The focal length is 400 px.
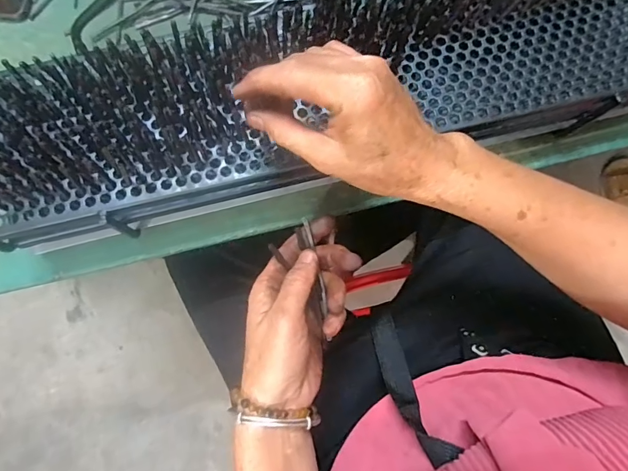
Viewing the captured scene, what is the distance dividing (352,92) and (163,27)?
0.313 meters

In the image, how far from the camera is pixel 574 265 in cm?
26.2

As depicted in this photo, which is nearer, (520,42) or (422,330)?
(520,42)

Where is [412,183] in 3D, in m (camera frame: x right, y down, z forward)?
(0.057, -0.032, 0.240)

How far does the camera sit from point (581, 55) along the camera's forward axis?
33.9 cm

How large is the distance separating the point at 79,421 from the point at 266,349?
0.896 metres

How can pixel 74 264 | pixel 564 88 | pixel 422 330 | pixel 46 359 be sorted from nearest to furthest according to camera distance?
pixel 564 88, pixel 74 264, pixel 422 330, pixel 46 359

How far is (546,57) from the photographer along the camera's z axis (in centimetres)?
33.5

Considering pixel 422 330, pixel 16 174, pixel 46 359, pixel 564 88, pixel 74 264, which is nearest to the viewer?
pixel 16 174

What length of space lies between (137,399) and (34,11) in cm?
82.7

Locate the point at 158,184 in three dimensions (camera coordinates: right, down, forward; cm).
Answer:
(-12.1, -4.0, 30.4)

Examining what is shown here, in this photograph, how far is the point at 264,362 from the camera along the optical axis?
10.95 inches

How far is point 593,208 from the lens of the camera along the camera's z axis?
250 millimetres

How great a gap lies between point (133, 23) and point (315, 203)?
11.12 inches

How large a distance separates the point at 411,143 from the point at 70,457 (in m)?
1.074

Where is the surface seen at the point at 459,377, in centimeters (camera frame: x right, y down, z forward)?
(12.5, 12.1, 37.2)

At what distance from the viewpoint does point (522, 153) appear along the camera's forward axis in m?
0.416

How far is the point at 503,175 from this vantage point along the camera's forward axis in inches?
9.66

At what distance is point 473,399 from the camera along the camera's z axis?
1.156ft

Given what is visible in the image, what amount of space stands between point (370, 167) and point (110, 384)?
945 millimetres

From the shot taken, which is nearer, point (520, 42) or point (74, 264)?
point (520, 42)

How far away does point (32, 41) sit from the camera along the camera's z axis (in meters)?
0.412

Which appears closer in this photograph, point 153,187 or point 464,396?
point 153,187
